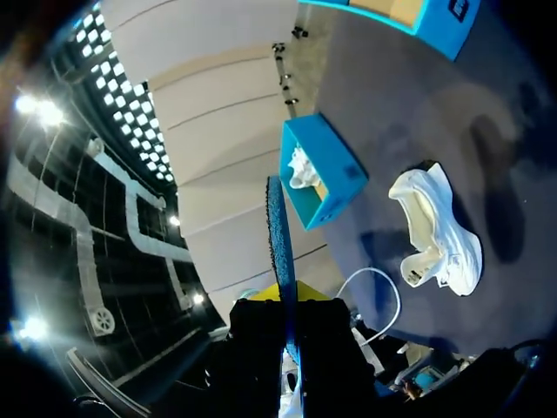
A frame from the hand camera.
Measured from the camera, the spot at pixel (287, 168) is 81.4 cm away.
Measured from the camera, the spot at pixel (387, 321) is 63.5 cm away.
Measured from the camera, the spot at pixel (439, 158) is 25.8 cm away.
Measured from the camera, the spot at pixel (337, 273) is 204.6 cm away.
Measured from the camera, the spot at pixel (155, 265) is 417.6 cm away.
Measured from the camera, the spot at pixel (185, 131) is 191.5 cm away.
